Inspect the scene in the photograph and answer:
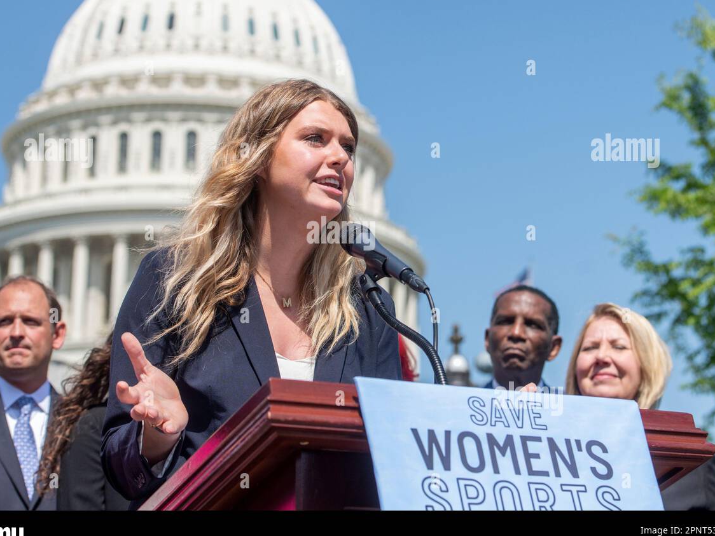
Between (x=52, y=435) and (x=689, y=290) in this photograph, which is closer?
(x=52, y=435)

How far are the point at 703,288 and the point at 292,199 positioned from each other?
57.3 ft

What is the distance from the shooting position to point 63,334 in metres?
7.90

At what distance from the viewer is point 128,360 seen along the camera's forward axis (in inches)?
149

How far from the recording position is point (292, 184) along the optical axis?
160 inches

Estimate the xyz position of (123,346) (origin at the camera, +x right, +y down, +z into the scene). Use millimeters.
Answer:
(-665, 222, 3657)

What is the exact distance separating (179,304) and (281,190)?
509mm

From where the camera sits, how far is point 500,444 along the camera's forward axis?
10.1ft

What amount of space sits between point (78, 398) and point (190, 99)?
7244 centimetres

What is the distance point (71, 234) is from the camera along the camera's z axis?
7553 cm

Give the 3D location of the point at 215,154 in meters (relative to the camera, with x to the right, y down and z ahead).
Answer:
(-0.48, -0.39, 4.38)

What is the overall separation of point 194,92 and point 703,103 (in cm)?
5858

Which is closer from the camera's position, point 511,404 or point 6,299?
point 511,404

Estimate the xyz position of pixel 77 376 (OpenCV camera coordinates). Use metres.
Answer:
(-1.46, 0.57, 6.69)

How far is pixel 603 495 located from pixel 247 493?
875 mm

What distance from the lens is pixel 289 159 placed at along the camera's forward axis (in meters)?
4.07

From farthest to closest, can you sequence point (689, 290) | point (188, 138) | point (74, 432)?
point (188, 138) > point (689, 290) > point (74, 432)

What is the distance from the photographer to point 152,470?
3.63m

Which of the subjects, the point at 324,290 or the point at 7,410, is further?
the point at 7,410

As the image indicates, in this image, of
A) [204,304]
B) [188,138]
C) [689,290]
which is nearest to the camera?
[204,304]

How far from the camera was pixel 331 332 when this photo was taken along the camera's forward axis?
4.05 m

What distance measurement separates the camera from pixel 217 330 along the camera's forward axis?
3890mm

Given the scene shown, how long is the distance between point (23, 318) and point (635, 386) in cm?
323
